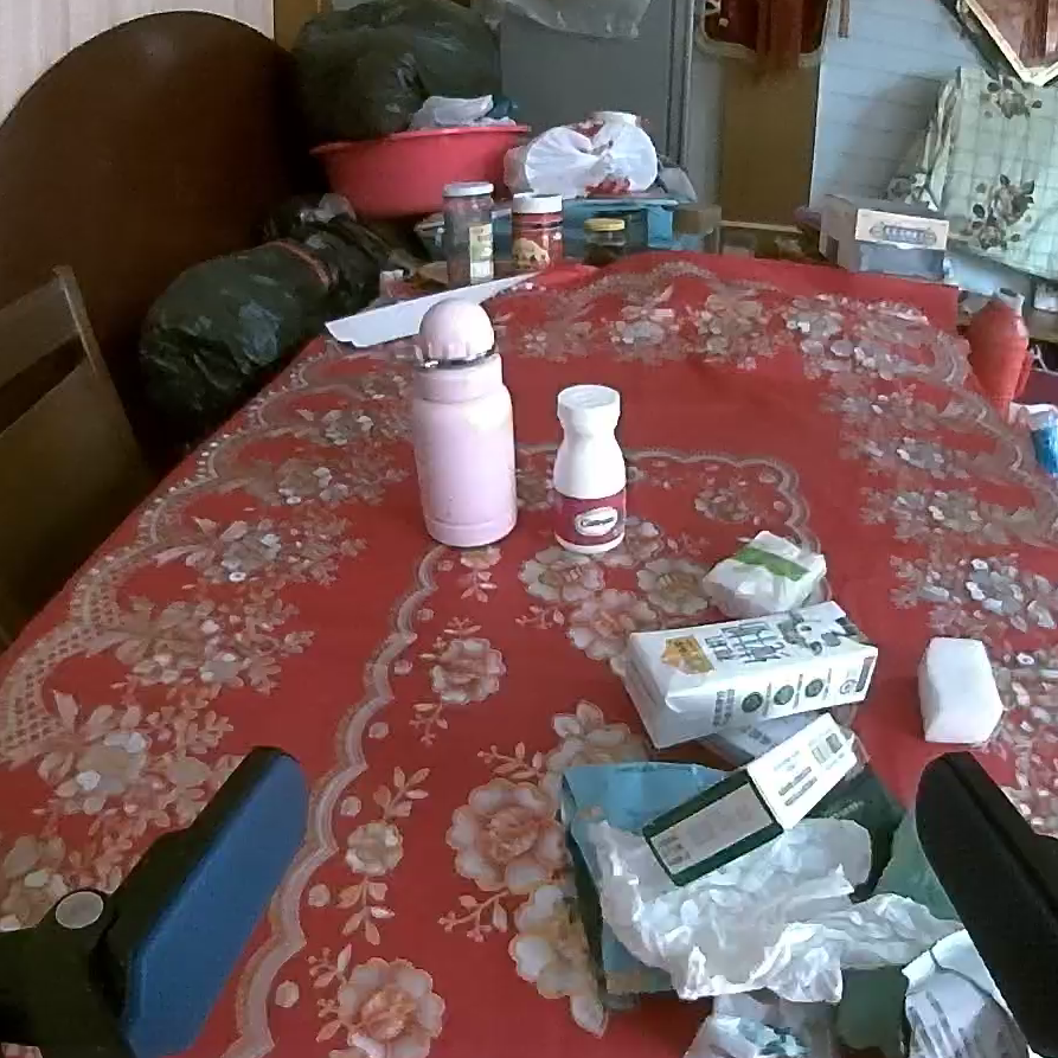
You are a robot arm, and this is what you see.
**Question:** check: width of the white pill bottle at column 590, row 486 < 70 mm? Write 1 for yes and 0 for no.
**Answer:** 1

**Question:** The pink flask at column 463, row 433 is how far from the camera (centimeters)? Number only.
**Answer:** 45.1

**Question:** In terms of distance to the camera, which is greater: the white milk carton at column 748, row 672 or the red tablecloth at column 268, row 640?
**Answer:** red tablecloth

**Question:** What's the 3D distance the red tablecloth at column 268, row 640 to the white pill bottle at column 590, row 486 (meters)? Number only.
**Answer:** 0.228

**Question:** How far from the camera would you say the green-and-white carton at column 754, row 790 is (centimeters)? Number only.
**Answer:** 22.8

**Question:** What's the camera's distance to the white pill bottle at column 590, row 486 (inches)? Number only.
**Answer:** 18.5

